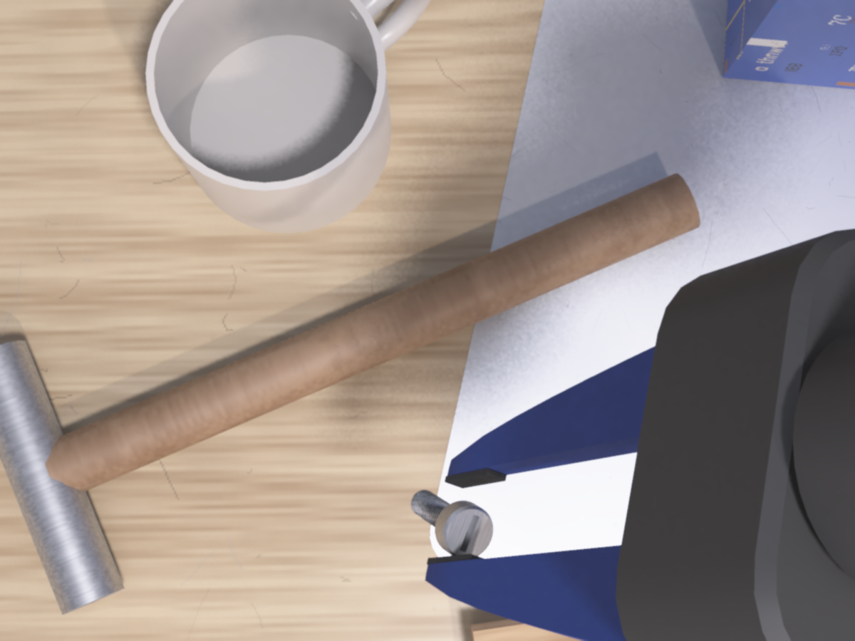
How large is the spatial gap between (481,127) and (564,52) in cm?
4.9

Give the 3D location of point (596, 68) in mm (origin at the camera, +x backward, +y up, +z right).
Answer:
(-626, 109, 73)

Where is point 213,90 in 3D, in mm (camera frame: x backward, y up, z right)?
(-621, 99, -92)

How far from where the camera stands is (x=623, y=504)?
604 mm

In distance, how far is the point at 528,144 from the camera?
62.2cm

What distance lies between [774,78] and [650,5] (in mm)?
62

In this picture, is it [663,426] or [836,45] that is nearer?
[663,426]

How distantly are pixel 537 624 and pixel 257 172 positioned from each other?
323 mm

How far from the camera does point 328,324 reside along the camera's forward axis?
1.945 feet

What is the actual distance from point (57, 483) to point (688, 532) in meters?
0.369

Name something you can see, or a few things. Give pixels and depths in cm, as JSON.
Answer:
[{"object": "bolt", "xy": [455, 523], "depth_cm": 38.9}]

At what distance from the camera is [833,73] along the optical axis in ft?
1.986

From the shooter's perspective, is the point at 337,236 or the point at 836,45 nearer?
the point at 836,45

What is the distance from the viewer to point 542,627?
1.109 ft

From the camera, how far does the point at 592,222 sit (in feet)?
1.947

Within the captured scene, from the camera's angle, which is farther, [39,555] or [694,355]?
[39,555]

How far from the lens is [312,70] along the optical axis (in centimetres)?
62.2

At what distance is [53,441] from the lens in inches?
23.06
